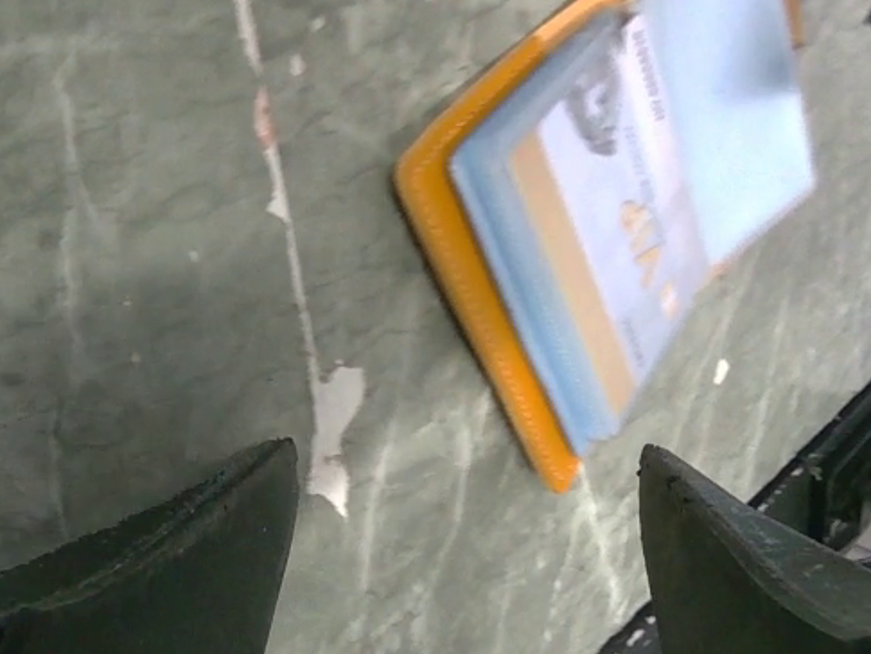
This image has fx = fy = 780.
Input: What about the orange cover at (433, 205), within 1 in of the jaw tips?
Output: no
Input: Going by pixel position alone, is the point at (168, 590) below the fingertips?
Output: yes
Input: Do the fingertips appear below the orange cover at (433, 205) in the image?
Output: yes
